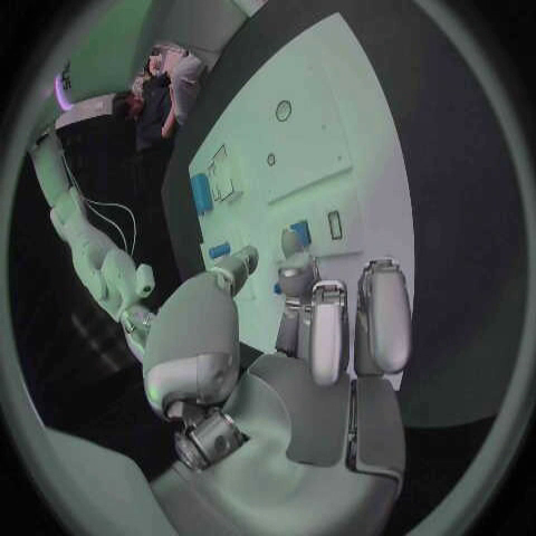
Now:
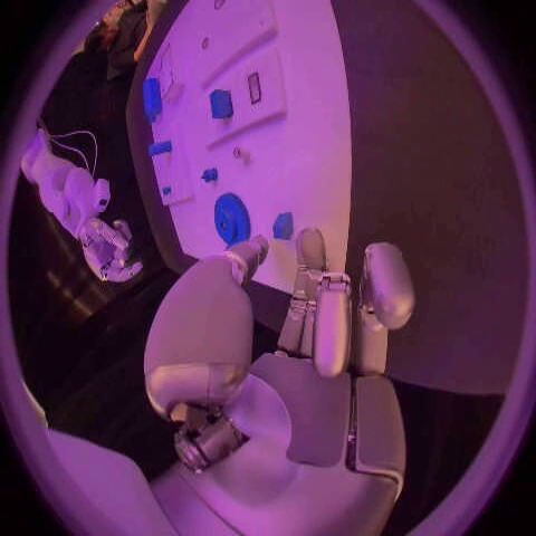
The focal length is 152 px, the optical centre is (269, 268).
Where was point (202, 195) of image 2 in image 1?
[266, 301]
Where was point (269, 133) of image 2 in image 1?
[346, 266]
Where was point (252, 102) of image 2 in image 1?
[333, 237]
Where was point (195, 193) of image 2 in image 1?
[258, 298]
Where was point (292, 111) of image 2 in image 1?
[368, 249]
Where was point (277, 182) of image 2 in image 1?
[351, 306]
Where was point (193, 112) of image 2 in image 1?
[258, 224]
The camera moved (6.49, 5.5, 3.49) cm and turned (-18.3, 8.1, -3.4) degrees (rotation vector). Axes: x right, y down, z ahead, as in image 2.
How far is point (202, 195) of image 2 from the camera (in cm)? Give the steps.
In image 1: (266, 301)
Lens distortion: too large to triangulate
Estimated depth ≈ 21.8 cm
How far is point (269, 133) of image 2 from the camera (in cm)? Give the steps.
In image 1: (346, 266)
Lens distortion: too large to triangulate
Estimated depth ≈ 12.4 cm
